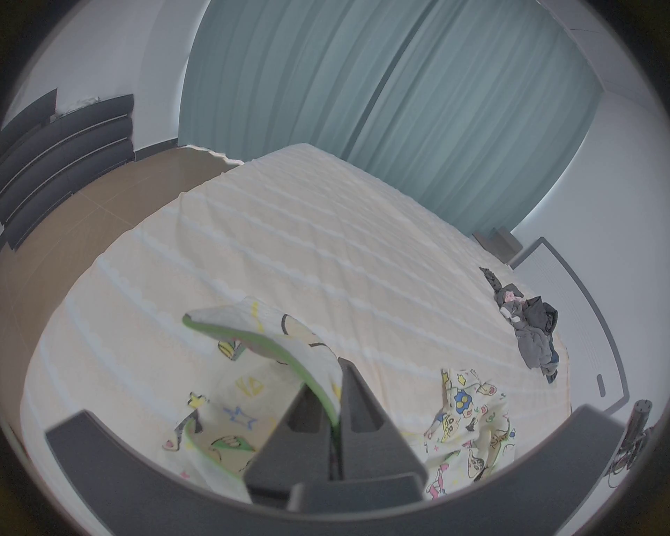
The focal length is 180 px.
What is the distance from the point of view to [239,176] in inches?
16.51

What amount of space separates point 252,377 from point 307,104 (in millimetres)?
1462

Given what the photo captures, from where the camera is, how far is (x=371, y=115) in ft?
3.083

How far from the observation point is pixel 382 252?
0.434 meters

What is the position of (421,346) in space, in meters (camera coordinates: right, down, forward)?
(0.156, 0.140, 0.286)

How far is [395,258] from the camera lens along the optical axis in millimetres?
443

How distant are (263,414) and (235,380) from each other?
0.152ft

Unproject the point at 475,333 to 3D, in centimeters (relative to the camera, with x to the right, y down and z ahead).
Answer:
(37.2, 17.3, 38.5)

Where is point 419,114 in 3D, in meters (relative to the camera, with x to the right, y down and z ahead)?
(0.555, -1.002, 0.884)

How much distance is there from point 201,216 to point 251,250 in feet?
0.411

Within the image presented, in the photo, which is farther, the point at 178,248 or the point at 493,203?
the point at 493,203

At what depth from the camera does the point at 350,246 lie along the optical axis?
0.394m

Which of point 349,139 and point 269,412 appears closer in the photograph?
point 269,412

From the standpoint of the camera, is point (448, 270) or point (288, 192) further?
point (448, 270)

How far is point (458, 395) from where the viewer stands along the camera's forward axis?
21.6 cm

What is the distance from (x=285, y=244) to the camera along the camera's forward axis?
0.318 metres

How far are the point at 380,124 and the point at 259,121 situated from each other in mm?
898

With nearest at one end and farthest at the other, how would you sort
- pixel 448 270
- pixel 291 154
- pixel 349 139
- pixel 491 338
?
pixel 491 338, pixel 448 270, pixel 291 154, pixel 349 139

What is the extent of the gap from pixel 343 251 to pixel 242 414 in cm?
31.5

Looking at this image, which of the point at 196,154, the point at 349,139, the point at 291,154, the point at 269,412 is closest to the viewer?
the point at 269,412

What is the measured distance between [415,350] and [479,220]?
1754 millimetres

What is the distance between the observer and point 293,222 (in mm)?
371

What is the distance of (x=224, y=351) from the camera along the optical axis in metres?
0.167
